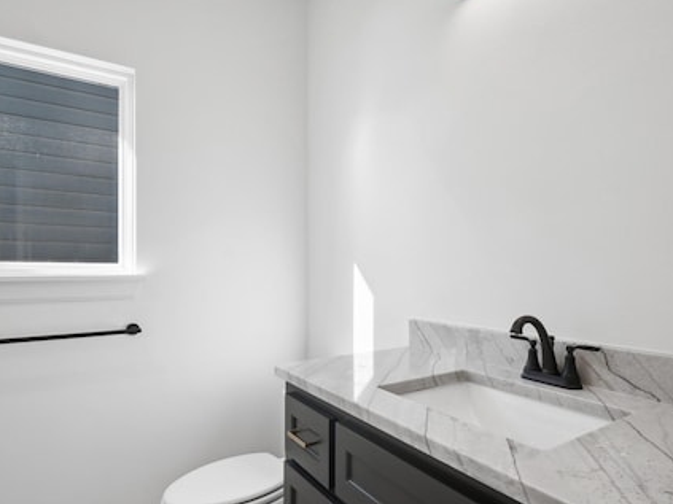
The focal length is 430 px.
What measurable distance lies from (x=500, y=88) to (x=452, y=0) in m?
0.41

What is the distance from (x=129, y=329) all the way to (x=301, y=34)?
1.73m

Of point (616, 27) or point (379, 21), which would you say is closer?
point (616, 27)

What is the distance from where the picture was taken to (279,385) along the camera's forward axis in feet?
7.55

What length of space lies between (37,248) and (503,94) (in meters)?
1.85

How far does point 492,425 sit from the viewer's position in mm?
1087

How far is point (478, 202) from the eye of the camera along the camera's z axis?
1.35 m

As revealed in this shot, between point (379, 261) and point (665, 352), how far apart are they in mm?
1083

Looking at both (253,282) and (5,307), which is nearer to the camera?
(5,307)

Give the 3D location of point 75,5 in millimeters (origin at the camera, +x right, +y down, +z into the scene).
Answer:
(-1034, -986, 1916)

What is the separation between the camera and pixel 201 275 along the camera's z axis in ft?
6.94

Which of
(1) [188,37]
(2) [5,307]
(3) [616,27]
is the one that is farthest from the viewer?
(1) [188,37]

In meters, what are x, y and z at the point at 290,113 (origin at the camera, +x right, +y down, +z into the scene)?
(-0.23, -0.73, 2.38)

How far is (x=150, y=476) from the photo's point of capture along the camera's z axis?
1.97 meters

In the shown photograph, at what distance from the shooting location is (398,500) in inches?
31.4

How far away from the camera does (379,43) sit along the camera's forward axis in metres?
1.83

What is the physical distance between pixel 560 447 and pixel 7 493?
2013 mm

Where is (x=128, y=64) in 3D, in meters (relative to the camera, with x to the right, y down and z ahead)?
(-0.88, -0.80, 2.01)

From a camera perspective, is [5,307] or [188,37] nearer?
[5,307]

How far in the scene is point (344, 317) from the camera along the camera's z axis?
2.05 metres

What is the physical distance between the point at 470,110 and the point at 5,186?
1765 mm

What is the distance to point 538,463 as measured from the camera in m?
0.61

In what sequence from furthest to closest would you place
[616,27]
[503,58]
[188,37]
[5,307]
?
[188,37], [5,307], [503,58], [616,27]
